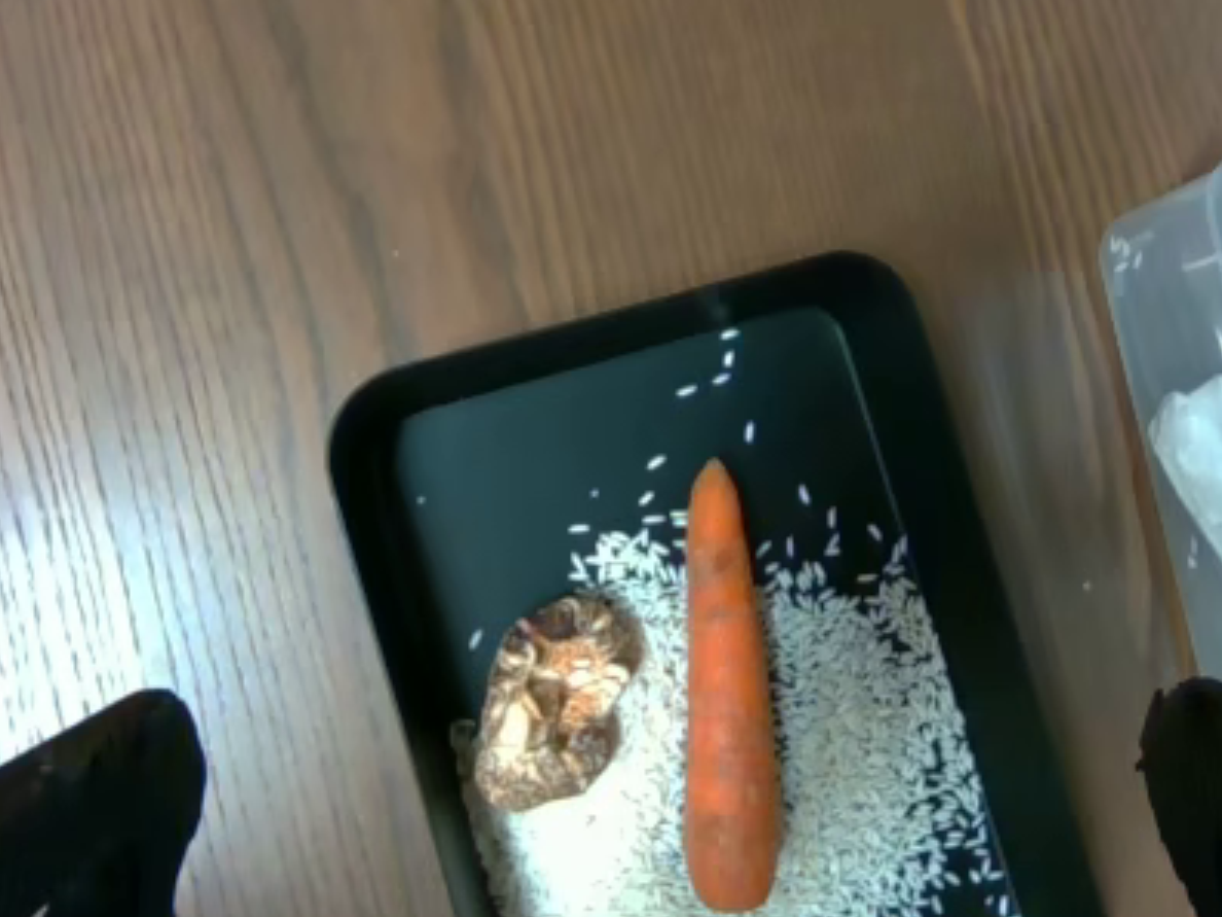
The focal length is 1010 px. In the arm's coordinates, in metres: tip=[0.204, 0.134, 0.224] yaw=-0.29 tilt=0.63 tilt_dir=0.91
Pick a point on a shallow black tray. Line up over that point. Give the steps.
Shallow black tray: pixel (495, 446)
Spot straight below the gripper: (486, 580)
Offset right in the picture ≈ 0.002 m
Offset up in the picture ≈ 0.042 m
Picture right, in the arm's axes = (cos(yaw), sin(yaw)) = (cos(-0.29), sin(-0.29)) = (0.958, -0.286)
Picture up, in the arm's axes = (-sin(yaw), cos(yaw)) = (0.286, 0.958)
Move = offset right * picture right + offset up * picture up = 0.002 * (0.958, -0.286) + 0.042 * (0.286, 0.958) = (0.014, 0.040) m
Target = tip + move = (0.204, 0.134) + (0.014, 0.040) = (0.218, 0.174) m
Distance to move = sqrt(0.014^2 + 0.040^2) = 0.042 m
Lined up before the move (within 0.02 m)? 0.042 >= 0.02, so no
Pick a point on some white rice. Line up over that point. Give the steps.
White rice: pixel (584, 859)
Spot straight below the gripper: (486, 580)
Offset right in the picture ≈ 0.032 m
Offset up in the picture ≈ -0.086 m
Picture right, in the arm's axes = (cos(yaw), sin(yaw)) = (cos(-0.29), sin(-0.29)) = (0.958, -0.286)
Picture up, in the arm's axes = (-sin(yaw), cos(yaw)) = (0.286, 0.958)
Move = offset right * picture right + offset up * picture up = 0.032 * (0.958, -0.286) + (-0.086) * (0.286, 0.958) = (0.006, -0.092) m
Target = tip + move = (0.204, 0.134) + (0.006, -0.092) = (0.210, 0.042) m
Distance to move = sqrt(0.006^2 + (-0.092)^2) = 0.092 m
Lined up before the move (within 0.02 m)? 0.092 >= 0.02, so no
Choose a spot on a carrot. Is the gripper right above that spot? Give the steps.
Carrot: pixel (735, 754)
Spot straight below the gripper: (486, 580)
Offset right in the picture ≈ 0.075 m
Offset up in the picture ≈ -0.052 m
Picture right, in the arm's axes = (cos(yaw), sin(yaw)) = (cos(-0.29), sin(-0.29)) = (0.958, -0.286)
Picture up, in the arm's axes = (-sin(yaw), cos(yaw)) = (0.286, 0.958)
Move = offset right * picture right + offset up * picture up = 0.075 * (0.958, -0.286) + (-0.052) * (0.286, 0.958) = (0.057, -0.071) m
Target = tip + move = (0.204, 0.134) + (0.057, -0.071) = (0.261, 0.063) m
Distance to move = sqrt(0.057^2 + (-0.071)^2) = 0.091 m
Lined up (within 0.02 m)? 0.091 >= 0.02, so no
